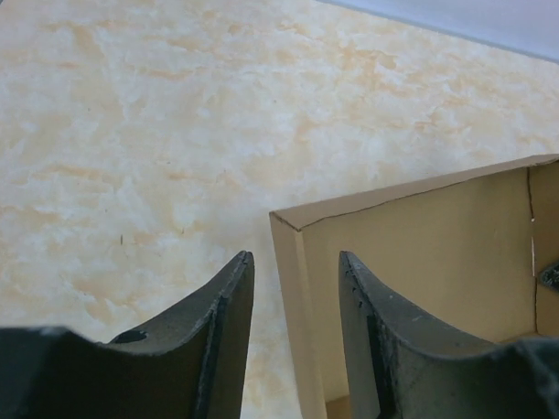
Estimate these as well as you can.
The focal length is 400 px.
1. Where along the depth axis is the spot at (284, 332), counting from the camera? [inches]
approx. 14.3 inches
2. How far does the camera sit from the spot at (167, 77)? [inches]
approx. 17.9 inches
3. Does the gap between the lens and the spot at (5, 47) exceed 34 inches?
no
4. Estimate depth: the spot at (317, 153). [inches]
approx. 17.5 inches
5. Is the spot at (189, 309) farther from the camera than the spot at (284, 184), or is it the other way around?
the spot at (284, 184)
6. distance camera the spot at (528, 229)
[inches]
approx. 14.4 inches
